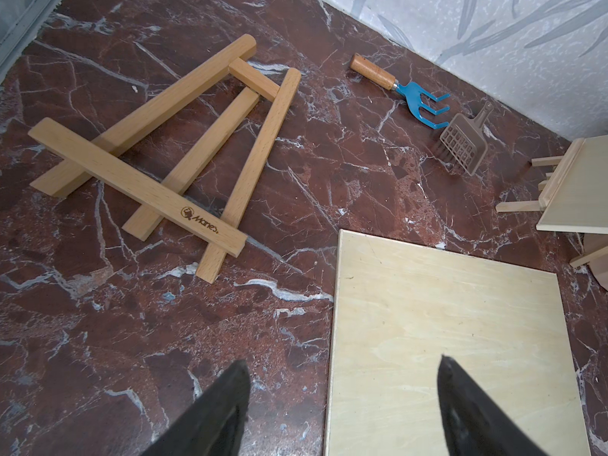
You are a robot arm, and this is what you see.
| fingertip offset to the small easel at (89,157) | left: 9 inches, up: 1 inch, forward: 6 inches |
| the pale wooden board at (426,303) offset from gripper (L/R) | right: 5 inches |
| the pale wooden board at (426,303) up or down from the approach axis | down |
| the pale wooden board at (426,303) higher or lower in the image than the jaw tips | higher |
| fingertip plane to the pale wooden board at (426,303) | 8 inches |
